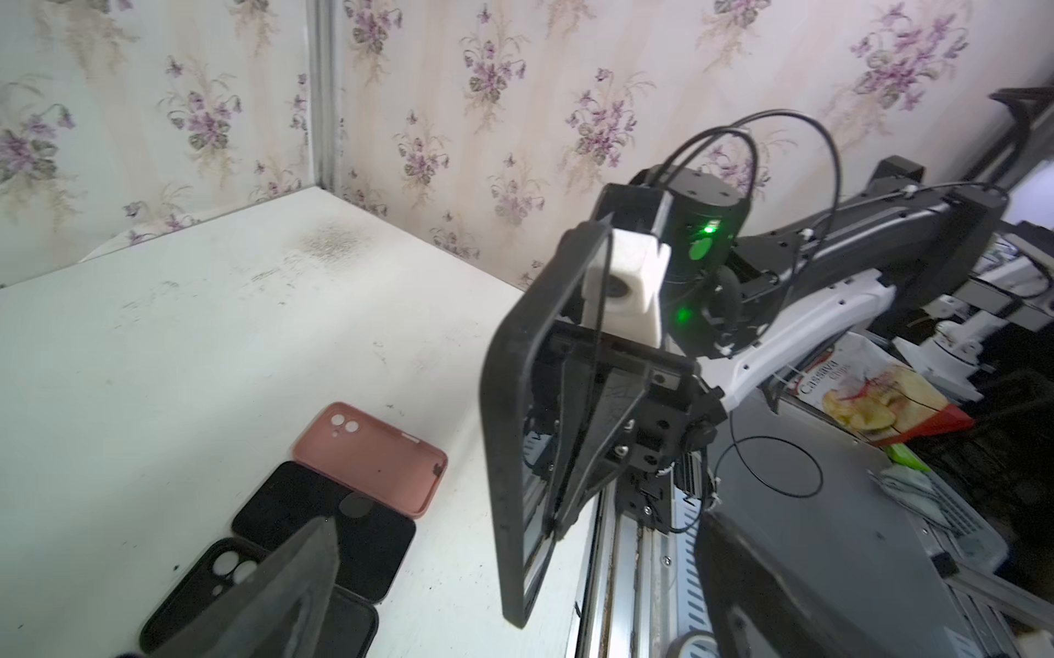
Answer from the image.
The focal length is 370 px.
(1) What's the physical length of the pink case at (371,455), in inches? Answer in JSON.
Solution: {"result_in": 6.1}
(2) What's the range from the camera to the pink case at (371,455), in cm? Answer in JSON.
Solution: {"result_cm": 40.6}
